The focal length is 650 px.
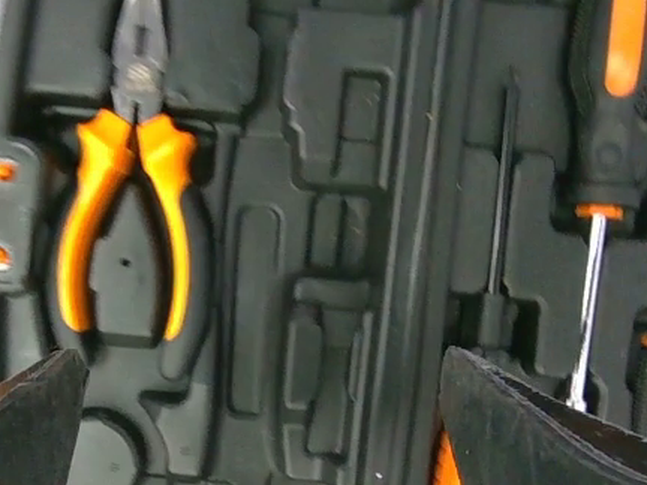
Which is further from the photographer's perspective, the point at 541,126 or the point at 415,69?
the point at 541,126

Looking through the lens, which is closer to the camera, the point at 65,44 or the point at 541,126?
the point at 65,44

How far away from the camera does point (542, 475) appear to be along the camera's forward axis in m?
0.096

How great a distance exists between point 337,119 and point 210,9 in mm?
57

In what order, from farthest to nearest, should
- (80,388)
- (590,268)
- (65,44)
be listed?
1. (590,268)
2. (65,44)
3. (80,388)

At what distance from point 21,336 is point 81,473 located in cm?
5.6

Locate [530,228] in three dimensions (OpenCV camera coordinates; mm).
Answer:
(73, -5, 237)

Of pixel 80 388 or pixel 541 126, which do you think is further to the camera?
pixel 541 126

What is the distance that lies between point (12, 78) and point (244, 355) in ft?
0.415

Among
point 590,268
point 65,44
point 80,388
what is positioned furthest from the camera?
point 590,268

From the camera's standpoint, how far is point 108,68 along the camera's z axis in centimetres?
22.2

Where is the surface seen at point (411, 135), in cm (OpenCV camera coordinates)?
(2.9, -3.6, 22.4)

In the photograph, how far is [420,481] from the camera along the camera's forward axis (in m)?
0.226

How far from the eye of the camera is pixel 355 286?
0.776ft

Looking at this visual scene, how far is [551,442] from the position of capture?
0.307 feet

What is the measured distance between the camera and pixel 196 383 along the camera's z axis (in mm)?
230

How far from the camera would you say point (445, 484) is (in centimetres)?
22.8

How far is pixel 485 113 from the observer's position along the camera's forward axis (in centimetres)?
24.2

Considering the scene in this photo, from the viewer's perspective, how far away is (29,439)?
0.109 m

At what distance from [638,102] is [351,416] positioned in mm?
147

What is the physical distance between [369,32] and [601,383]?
15.0cm

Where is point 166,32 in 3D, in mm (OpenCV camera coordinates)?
(-55, -73, 226)
